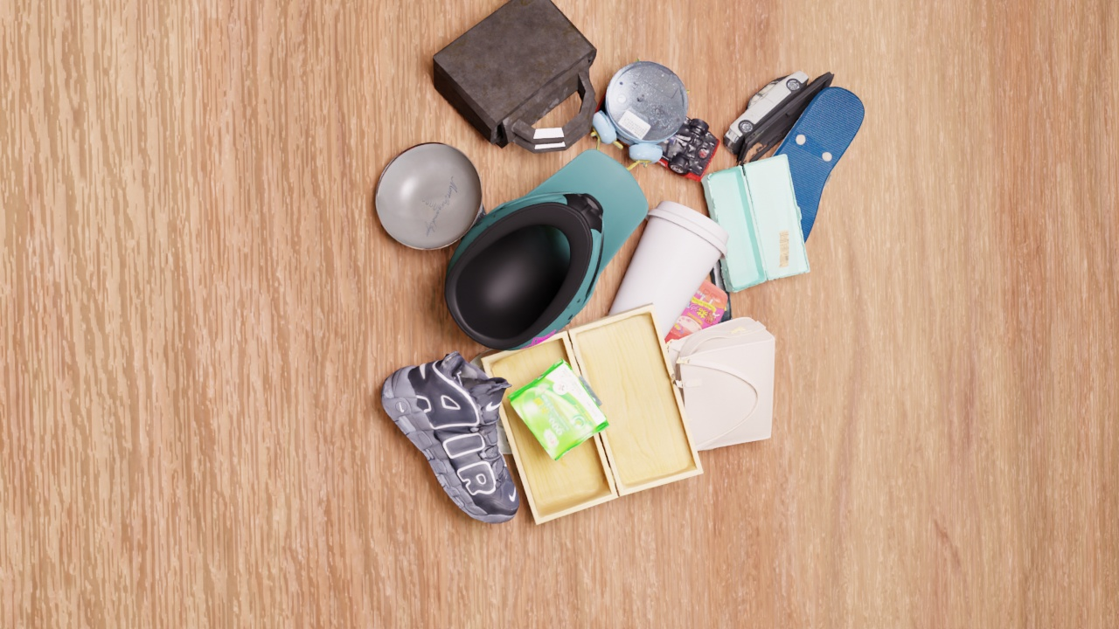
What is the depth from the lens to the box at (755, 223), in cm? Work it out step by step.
Edge pixels: (743, 164), (769, 280)
Actual size parallel to the image plane ≈ 18.1 cm
Size in pixels = sqrt((769 - 743)^2 + (280 - 164)^2) = 119 px
Focal length ≈ 800 px
Depth = focal length * actual size / size in pixels = 800 * 18.1 / 119 = 121.7 cm
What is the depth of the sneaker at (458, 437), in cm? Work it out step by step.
Edge pixels: (399, 368), (511, 518)
Actual size parallel to the image plane ≈ 24.7 cm
Size in pixels = sqrt((511 - 399)^2 + (518 - 368)^2) = 187 px
Depth = focal length * actual size / size in pixels = 800 * 24.7 / 187 = 105.7 cm
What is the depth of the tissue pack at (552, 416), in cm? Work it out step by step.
Edge pixels: (538, 376), (584, 442)
Actual size parallel to the image plane ≈ 10.7 cm
Size in pixels = sqrt((584 - 538)^2 + (442 - 376)^2) = 80 px
Depth = focal length * actual size / size in pixels = 800 * 10.7 / 80 = 107.0 cm
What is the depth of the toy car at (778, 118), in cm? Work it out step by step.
Edge pixels: (817, 76), (741, 164)
Actual size parallel to the image plane ≈ 18.0 cm
Size in pixels = sqrt((817 - 741)^2 + (164 - 76)^2) = 116 px
Depth = focal length * actual size / size in pixels = 800 * 18.0 / 116 = 124.1 cm
